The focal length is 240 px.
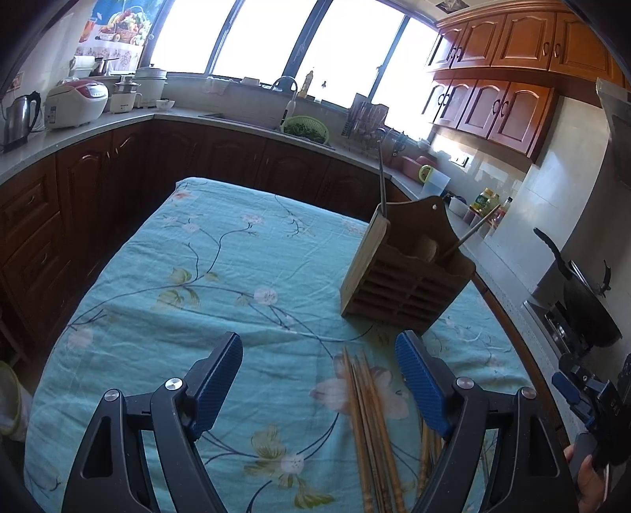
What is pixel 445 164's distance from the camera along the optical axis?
5.309 feet

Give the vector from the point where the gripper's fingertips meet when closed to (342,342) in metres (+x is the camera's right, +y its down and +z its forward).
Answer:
(0.029, 0.054, 0.159)

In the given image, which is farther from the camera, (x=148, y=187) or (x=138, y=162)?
(x=148, y=187)

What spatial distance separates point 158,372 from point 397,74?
2227 mm

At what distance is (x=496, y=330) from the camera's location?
45.1cm

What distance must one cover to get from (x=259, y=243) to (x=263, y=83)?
1.700m

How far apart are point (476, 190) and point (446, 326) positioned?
131.9cm

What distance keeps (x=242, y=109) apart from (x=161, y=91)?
2.043ft

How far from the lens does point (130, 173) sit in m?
0.929

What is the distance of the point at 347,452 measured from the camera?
17.9cm

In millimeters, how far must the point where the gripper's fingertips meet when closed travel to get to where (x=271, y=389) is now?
121

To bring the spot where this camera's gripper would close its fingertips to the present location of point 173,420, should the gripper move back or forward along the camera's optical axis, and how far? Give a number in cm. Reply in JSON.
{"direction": "back", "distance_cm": 7.8}

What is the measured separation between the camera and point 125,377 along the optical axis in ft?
0.502

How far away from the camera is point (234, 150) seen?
1115 millimetres

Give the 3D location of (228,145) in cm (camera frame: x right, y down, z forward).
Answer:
(-47.3, -64.7, 109.1)

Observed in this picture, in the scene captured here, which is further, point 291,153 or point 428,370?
point 291,153

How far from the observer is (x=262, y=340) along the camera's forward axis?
0.823 feet

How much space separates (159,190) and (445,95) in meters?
1.976

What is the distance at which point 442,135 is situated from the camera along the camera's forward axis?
5.473 ft

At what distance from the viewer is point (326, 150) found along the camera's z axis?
1.176 metres

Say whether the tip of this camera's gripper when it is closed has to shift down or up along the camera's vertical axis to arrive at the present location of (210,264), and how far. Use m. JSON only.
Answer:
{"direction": "up", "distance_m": 0.043}

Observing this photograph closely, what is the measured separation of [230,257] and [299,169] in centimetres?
103.4

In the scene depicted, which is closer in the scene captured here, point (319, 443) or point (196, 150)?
point (319, 443)

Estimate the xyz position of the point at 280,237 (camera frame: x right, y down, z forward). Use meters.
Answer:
(-0.068, -0.057, 0.422)

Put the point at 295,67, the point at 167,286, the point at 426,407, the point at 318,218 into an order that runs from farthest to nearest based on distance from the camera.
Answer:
the point at 295,67 → the point at 318,218 → the point at 167,286 → the point at 426,407

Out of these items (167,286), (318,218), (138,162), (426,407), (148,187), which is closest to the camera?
(426,407)

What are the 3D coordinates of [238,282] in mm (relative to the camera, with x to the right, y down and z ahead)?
(-104, 16, 304)
